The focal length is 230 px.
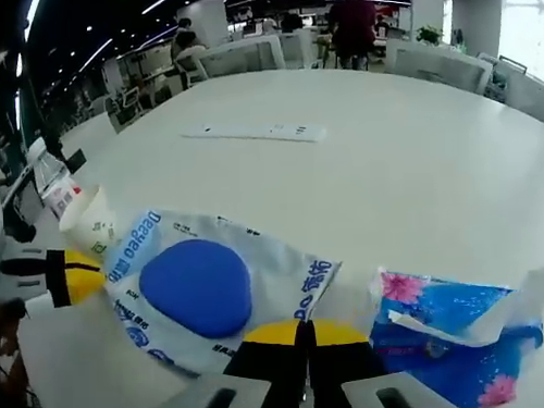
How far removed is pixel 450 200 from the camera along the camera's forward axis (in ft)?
0.693

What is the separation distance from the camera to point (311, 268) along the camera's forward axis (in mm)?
181

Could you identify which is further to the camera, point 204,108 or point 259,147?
point 204,108

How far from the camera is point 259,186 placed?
287mm

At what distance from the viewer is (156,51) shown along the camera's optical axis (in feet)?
12.416

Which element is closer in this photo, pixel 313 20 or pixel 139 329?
pixel 139 329

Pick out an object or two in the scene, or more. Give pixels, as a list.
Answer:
- blue flowered tissue pack (454, 331)
- cup (93, 224)

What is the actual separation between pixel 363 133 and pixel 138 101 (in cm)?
474.2

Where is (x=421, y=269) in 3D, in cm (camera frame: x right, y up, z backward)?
(13.0, -5.6, -16.5)

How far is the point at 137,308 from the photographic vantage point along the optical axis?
18.1 centimetres

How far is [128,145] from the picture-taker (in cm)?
55.4

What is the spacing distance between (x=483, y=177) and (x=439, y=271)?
7.87 inches

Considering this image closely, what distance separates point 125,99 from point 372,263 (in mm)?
4874

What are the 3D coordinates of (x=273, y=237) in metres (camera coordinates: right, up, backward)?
(0.001, -0.031, -0.211)

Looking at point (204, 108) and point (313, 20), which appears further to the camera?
point (313, 20)

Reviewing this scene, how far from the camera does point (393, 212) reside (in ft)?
0.711

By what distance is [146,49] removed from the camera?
3.755 metres

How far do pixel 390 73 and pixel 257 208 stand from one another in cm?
81.5
